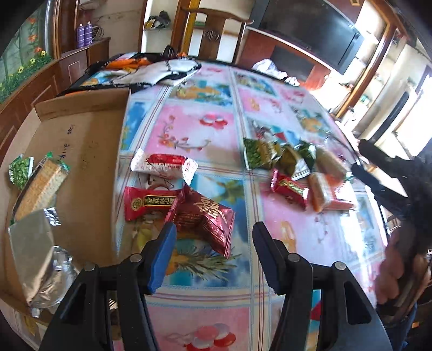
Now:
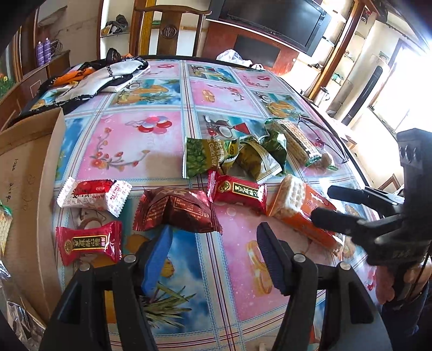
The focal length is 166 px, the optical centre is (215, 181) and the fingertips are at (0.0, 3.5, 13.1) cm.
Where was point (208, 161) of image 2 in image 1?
[263, 158]
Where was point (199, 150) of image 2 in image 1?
[255, 148]
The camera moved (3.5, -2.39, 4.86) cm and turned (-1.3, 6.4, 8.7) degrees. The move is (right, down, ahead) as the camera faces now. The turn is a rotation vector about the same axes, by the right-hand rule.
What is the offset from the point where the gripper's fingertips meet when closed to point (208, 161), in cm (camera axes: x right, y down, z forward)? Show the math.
Same point in image 1: (263, 158)
Lens distortion: small
Corrected for the turn = (263, 158) rotated by (1.3, -6.4, -8.7) degrees = (239, 149)
Disparity in x = 239 - 208 = 31 px
Pixels from centre = 239 - 215 = 24 px
Depth = (focal length * move right - pixels from centre * move ahead) / disparity = (166 * 3.5 - 24 * 4.86) / 31 = (581 - 116.64) / 31 = 464.36 / 31 = 15.0 cm
Right of the camera = (x - centre x) * depth / focal length = (208 - 215) * 15.0 / 166 = -0.6 cm
Down from the camera = (y - centre y) * depth / focal length = (161 - 181) * 15.0 / 166 = -1.8 cm
Offset = (right, down, depth) - fingertips = (-0.6, -1.8, 15.0) - (0.0, 3.5, 13.1) = (-0.6, -5.3, 1.9) cm
Between the fingers? no
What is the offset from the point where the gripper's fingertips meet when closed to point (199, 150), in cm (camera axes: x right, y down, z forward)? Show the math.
Same point in image 1: (255, 148)
Lens distortion: small
Corrected for the turn = (255, 148) rotated by (1.3, -6.4, -8.7) degrees = (230, 141)
Disparity in x = 230 - 199 = 31 px
Pixels from centre = 230 - 215 = 15 px
Depth = (focal length * move right - pixels from centre * move ahead) / disparity = (166 * 3.5 - 15 * 4.86) / 31 = (581 - 72.9) / 31 = 508.1 / 31 = 16.4 cm
Right of the camera ≈ -1.5 cm
Down from the camera ≈ -3.2 cm
Offset = (right, down, depth) - fingertips = (-1.5, -3.2, 16.4) - (0.0, 3.5, 13.1) = (-1.5, -6.7, 3.3) cm
Between the fingers? no
